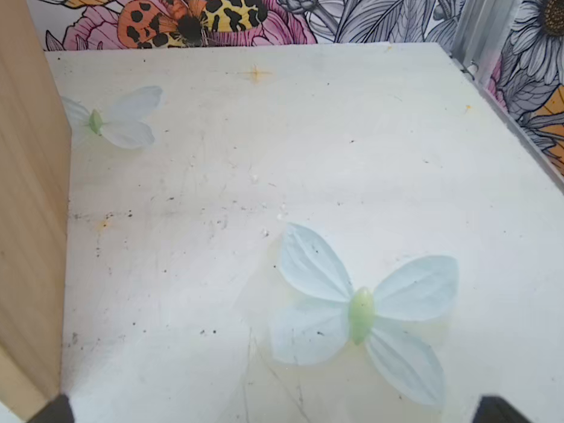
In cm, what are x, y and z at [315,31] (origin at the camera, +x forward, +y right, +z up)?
(43.8, 3.6, 18.5)

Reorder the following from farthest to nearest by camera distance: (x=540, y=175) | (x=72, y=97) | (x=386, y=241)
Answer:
(x=72, y=97)
(x=540, y=175)
(x=386, y=241)

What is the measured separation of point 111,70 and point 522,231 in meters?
0.351

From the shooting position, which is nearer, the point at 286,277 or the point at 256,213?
the point at 286,277

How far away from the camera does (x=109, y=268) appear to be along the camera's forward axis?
22.4 cm

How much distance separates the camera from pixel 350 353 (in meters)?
0.205

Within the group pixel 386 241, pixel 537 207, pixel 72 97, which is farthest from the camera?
pixel 72 97

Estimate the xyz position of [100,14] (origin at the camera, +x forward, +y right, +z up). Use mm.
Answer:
(393, -182, 184)

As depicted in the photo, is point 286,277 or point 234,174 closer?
point 286,277

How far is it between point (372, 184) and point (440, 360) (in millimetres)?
119

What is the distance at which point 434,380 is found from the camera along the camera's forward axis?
0.654 ft

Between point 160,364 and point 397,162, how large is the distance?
20.5 centimetres

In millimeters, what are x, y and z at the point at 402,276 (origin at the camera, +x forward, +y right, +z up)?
(237, 69, -35)

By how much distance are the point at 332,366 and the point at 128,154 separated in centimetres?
19.4

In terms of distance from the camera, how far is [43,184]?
207 mm

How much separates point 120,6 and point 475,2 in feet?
1.218

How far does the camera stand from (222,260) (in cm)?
23.5

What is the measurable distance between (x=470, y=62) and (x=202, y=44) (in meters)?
0.303

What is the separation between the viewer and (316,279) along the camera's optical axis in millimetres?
231

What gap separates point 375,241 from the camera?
0.252 m

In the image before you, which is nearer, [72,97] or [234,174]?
[234,174]

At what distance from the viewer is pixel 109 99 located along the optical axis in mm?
333

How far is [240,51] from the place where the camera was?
0.400m
